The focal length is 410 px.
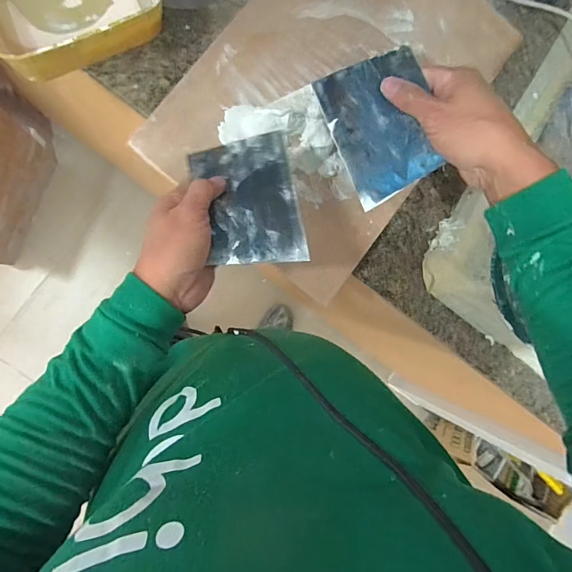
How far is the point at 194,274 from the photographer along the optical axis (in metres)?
0.350

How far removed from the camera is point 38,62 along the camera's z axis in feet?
1.299

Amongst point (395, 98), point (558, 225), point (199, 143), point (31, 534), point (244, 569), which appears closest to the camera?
point (244, 569)

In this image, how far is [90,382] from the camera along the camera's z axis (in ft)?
1.041

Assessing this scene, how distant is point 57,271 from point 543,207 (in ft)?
4.280

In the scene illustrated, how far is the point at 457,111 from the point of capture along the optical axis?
0.344 m

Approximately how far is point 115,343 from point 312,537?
8.01 inches

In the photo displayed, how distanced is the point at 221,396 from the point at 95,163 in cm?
121.4

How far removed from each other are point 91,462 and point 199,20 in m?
0.496

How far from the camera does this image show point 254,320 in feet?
4.530

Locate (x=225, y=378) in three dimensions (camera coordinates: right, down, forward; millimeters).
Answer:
(-50, 75, 339)

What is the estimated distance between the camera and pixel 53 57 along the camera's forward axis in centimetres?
39.9

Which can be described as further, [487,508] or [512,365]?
[512,365]

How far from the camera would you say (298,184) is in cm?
49.4

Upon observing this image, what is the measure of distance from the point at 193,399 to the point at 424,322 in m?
0.346

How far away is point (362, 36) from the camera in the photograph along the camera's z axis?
0.509 meters

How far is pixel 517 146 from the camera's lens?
13.12 inches

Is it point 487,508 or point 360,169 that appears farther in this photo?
point 360,169

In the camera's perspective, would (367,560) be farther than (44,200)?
No

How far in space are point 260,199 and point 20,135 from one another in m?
0.917

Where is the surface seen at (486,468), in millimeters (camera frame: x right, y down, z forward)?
(625, 566, 1351)

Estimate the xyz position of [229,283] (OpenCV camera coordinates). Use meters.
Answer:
(-0.189, -0.010, 1.348)

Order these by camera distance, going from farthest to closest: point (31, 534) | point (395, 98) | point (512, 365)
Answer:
point (512, 365) > point (395, 98) > point (31, 534)
